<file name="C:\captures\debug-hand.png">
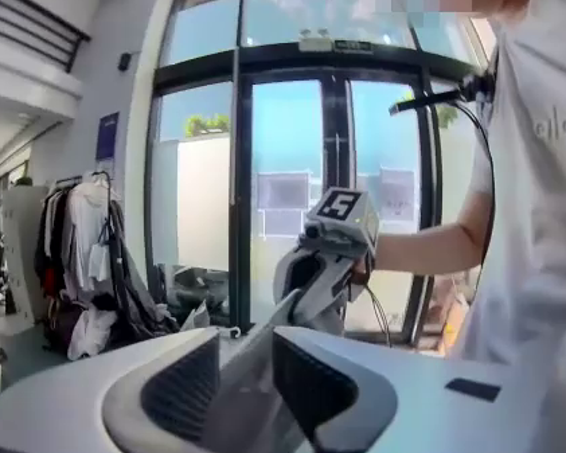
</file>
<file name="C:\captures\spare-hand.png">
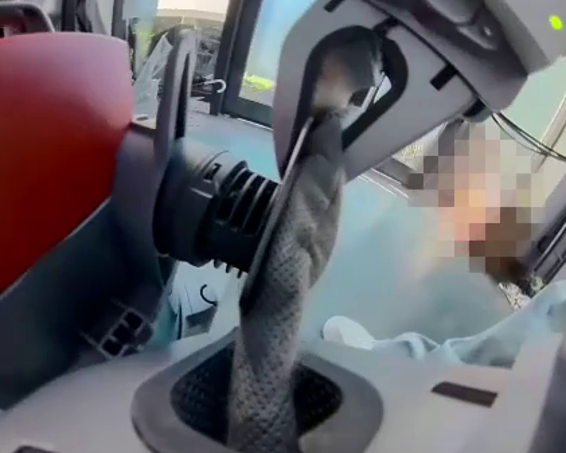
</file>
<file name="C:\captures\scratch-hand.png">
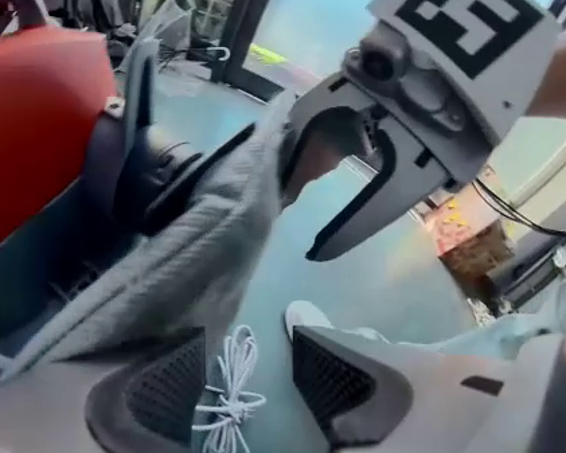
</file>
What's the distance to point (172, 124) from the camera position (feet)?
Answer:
Around 2.3 feet.
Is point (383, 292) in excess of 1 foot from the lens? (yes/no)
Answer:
yes
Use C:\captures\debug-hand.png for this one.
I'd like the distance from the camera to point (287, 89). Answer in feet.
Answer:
Roughly 5.0 feet.
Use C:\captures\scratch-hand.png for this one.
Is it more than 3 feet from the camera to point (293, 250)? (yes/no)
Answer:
no
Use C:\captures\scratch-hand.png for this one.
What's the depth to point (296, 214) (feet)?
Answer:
Looks like 2.4 feet.
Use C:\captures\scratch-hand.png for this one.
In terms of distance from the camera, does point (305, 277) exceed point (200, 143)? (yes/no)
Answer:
no
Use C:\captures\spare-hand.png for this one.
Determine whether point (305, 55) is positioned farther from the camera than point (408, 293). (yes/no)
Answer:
no
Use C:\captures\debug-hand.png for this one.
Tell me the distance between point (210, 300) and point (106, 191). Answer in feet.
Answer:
Estimated: 4.4 feet.
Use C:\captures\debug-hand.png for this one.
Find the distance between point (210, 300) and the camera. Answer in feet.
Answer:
6.0 feet from the camera.
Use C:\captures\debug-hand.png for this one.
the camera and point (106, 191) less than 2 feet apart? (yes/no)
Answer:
no
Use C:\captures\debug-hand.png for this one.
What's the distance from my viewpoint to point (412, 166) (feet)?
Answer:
Estimated at 5.0 feet.
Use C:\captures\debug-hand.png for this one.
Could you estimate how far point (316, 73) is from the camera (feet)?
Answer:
Estimated at 4.9 feet.
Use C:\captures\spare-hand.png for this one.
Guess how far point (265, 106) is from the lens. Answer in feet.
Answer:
That's 4.0 feet.
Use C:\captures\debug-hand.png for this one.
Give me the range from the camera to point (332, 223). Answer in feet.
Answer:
Somewhere near 0.9 feet.
